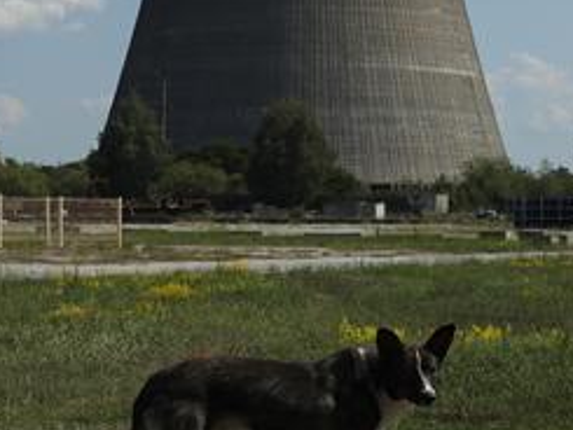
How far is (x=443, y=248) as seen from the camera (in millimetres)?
41752

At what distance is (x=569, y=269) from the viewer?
27306 millimetres

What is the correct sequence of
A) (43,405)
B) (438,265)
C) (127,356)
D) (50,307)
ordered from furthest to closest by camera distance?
(438,265), (50,307), (127,356), (43,405)

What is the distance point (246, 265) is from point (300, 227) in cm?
3906

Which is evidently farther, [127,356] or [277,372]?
[127,356]

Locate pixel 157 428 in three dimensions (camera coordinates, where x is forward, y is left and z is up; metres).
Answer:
(5.66, 0.44, -0.74)

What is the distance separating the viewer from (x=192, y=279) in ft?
70.8

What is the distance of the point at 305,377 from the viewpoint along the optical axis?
5.83m

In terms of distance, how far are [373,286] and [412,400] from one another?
52.5 feet

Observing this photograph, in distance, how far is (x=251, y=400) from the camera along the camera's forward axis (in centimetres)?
571

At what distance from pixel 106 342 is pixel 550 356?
348 cm

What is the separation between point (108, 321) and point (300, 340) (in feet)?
6.66

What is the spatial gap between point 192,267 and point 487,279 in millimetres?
6044

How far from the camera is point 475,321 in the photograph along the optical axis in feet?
55.2

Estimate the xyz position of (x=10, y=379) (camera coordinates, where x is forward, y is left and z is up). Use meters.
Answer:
(10.96, 1.85, -1.11)

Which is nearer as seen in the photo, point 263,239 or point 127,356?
point 127,356

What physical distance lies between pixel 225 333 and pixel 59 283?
641cm

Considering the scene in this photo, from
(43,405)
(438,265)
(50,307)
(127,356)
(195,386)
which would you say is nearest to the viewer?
(195,386)

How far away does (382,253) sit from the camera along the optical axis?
37853mm

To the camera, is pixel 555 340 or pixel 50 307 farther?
pixel 50 307

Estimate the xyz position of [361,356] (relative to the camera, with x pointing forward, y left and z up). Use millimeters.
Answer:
(5965, -269, -511)

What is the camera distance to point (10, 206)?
4818 cm

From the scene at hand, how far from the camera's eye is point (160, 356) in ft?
40.9
